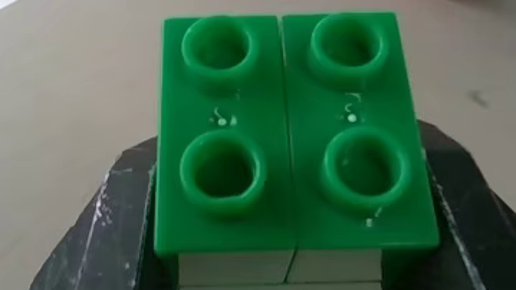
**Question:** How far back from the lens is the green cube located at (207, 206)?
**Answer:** Close to 6.5 centimetres.

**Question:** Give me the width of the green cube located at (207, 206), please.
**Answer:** The green cube located at (207, 206): about 1.6 centimetres.

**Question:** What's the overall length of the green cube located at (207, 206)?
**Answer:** I'd say 3.6 centimetres.

